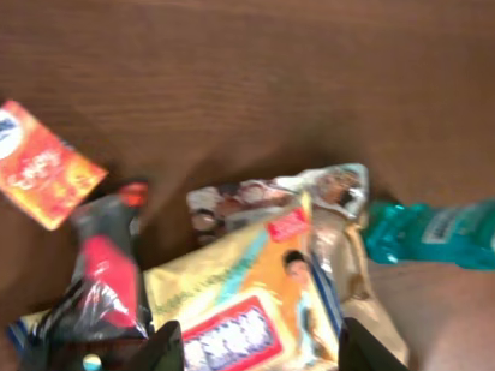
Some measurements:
Query: Does the gripper overshoot the blue mouthwash bottle at pixel <481, 235> with its fingertips when it advances 0.09 meters in its pointing direction?
[A] Yes
[B] No
Result: [B] No
Query: When the blue mouthwash bottle at pixel <481, 235> is moved to the small orange packet at pixel <13, 153>, is the motion up or down in the image?
[A] down
[B] up
Result: [B] up
Query: Measured against the blue mouthwash bottle at pixel <481, 235>, does the small orange packet at pixel <13, 153> sit left or right in the frame?
[A] left
[B] right
Result: [A] left
